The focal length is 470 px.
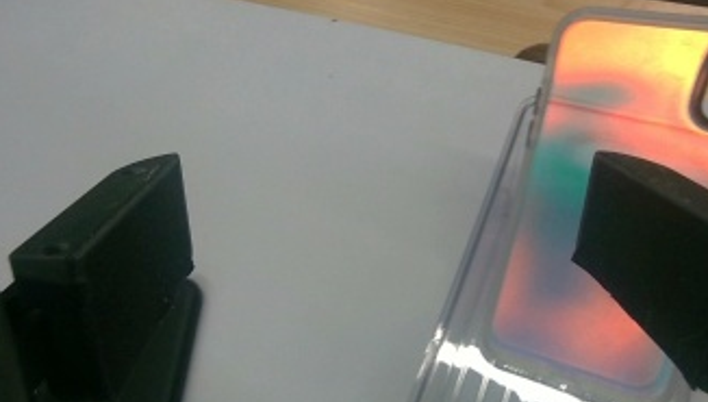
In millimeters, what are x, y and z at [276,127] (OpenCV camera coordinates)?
(-50, -48, 304)

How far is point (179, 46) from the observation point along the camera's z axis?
14.32 inches

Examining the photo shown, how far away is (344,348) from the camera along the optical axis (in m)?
0.23

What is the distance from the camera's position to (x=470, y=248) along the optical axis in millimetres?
240

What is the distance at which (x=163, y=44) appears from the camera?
1.211 feet

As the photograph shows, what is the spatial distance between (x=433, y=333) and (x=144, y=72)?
28.7cm

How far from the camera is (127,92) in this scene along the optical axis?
13.73 inches

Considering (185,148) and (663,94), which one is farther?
(185,148)

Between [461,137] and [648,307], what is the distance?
0.20m

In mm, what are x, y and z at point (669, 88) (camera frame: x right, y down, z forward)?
(112, -40, 166)

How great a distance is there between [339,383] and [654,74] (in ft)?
0.59

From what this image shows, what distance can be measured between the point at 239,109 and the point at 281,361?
0.17 metres

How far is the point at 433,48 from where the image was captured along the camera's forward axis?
0.31 metres

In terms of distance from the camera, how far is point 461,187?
0.26m

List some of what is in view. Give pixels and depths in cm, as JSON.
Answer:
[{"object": "iridescent orange phone case", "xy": [630, 124], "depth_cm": 17.3}]

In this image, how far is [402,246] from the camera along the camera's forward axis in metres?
0.25

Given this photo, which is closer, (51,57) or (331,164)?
(331,164)

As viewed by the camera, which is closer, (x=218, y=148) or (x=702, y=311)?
(x=702, y=311)
